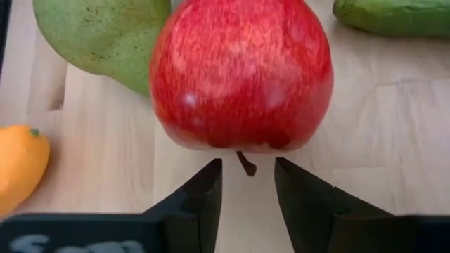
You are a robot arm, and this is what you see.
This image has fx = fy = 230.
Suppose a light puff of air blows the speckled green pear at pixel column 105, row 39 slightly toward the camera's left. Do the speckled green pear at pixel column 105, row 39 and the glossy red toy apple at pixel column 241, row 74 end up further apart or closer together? Further apart.
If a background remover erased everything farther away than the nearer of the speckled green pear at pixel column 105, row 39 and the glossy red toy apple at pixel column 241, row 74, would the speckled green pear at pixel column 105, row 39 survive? No.
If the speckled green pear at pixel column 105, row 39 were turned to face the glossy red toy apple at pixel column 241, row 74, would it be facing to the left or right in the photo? Right.
